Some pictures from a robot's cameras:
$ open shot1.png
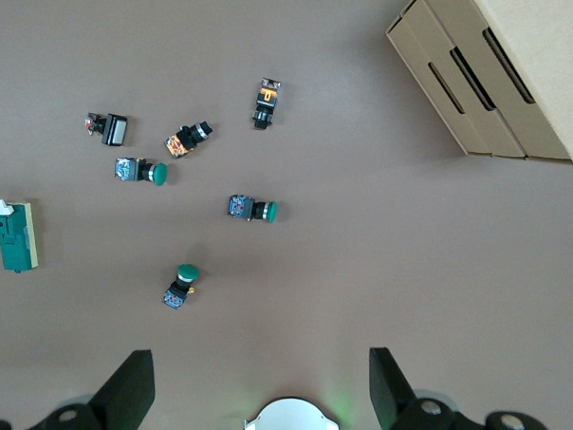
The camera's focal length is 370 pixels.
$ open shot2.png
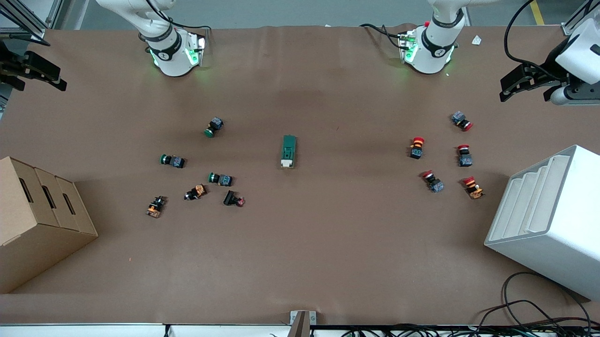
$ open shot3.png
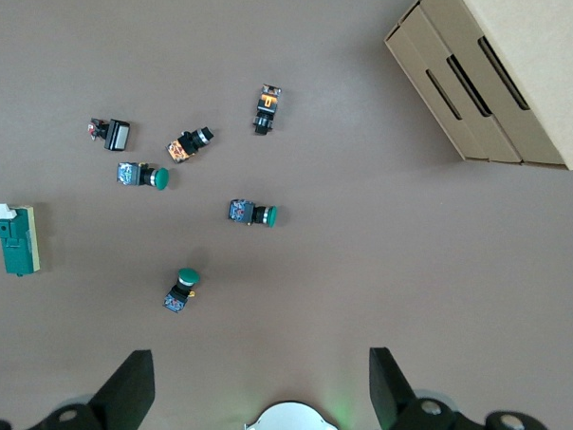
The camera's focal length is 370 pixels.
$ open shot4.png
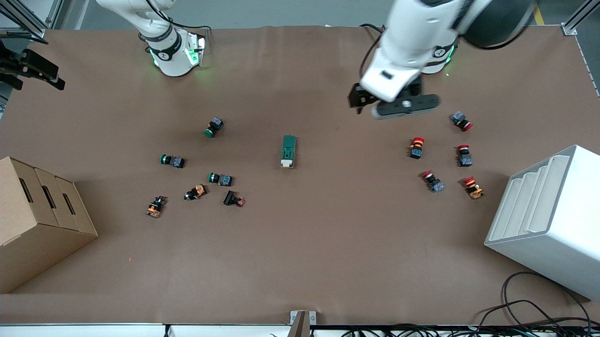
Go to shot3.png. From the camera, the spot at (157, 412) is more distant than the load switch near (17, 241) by 10 cm.
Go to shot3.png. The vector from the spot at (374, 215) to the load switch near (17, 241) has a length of 63 cm.
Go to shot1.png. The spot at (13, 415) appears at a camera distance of 75 cm.
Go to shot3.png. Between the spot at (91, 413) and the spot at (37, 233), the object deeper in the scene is the spot at (37, 233).
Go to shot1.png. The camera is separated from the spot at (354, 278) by 67 cm.
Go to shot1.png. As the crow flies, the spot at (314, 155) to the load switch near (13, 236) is 54 cm.
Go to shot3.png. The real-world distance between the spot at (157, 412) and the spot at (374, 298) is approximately 50 cm.
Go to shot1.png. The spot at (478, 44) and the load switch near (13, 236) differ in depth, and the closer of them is the spot at (478, 44).
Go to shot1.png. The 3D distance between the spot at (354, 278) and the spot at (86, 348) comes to 54 cm.
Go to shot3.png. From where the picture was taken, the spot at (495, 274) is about 66 cm away.
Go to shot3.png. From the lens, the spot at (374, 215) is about 65 cm away.
